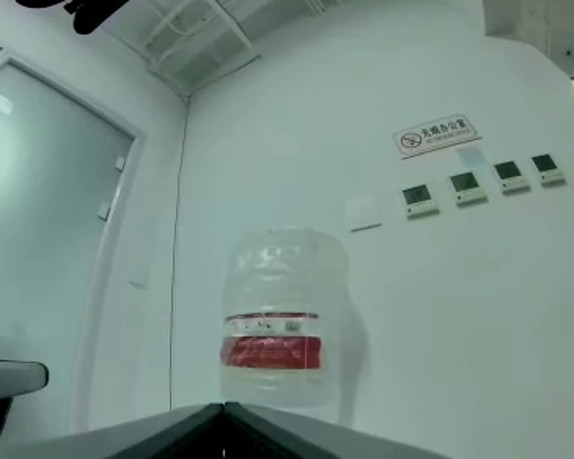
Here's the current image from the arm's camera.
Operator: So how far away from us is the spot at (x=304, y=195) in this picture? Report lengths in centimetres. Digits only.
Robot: 85.6
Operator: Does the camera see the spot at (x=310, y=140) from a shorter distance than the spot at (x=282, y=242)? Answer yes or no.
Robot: no
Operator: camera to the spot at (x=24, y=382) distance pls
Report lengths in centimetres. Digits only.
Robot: 9.0
